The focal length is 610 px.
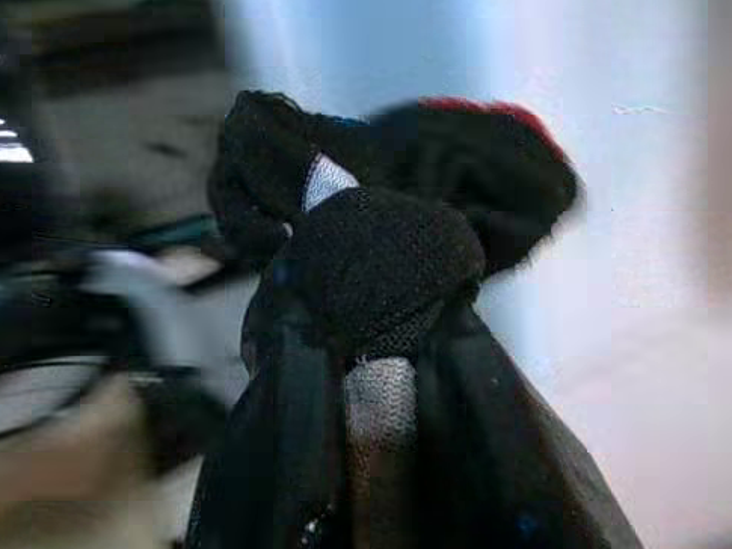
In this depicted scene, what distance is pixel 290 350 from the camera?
7.2cm

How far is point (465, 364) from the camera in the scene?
7.2 centimetres

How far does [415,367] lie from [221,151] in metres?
0.064

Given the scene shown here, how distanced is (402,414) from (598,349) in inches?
9.50

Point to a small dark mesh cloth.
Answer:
(367, 267)

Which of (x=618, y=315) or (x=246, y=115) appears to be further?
(x=618, y=315)

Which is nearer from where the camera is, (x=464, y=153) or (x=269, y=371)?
(x=269, y=371)

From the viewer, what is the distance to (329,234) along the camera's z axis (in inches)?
3.49

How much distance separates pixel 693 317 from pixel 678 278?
26 mm

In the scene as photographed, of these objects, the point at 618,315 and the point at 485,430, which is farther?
the point at 618,315

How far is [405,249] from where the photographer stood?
0.084 meters

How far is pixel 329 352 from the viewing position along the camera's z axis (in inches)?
2.89

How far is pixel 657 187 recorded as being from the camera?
0.290 m

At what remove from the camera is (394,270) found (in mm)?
82

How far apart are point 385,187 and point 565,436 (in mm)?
49

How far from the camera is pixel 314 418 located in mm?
63

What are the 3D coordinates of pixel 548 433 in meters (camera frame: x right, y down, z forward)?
(0.019, 0.017, 0.067)

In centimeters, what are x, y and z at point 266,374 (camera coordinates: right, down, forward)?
(-1.2, 1.2, 7.0)
